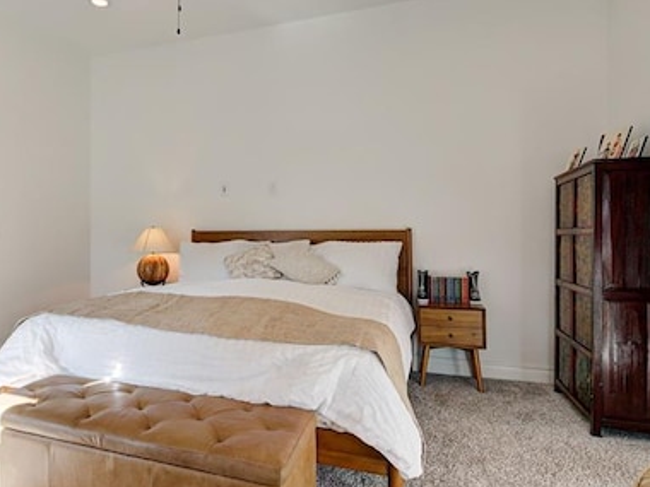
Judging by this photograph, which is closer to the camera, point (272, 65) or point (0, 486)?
point (0, 486)

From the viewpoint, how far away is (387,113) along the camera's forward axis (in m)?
3.89

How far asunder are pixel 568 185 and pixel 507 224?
58 centimetres

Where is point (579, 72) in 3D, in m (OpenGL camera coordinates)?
(1.78, 1.24, -3.64)

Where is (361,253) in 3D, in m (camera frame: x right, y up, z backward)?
(0.24, -0.08, -3.56)

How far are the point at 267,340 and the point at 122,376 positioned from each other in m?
0.75

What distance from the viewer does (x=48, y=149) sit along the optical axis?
3.94 meters

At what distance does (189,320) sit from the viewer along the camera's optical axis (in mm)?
2129

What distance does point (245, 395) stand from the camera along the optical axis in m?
1.88

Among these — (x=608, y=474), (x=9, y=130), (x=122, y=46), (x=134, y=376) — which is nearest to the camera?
(x=134, y=376)

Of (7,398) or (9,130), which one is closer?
(7,398)

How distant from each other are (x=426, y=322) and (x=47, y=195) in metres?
3.59

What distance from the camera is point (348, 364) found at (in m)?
1.85

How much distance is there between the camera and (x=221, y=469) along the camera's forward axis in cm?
136

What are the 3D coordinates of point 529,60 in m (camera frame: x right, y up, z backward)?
(1.48, 1.38, -3.70)

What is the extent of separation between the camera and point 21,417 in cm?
151

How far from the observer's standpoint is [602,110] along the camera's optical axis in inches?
143

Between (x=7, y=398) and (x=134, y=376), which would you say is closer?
(x=7, y=398)

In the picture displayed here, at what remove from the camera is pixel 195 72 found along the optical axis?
422 cm

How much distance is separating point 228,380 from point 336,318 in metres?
0.62

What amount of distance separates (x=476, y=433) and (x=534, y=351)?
4.15ft

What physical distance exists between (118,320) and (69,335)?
294 mm

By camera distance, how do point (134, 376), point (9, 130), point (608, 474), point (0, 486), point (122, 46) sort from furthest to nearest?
1. point (122, 46)
2. point (9, 130)
3. point (608, 474)
4. point (134, 376)
5. point (0, 486)
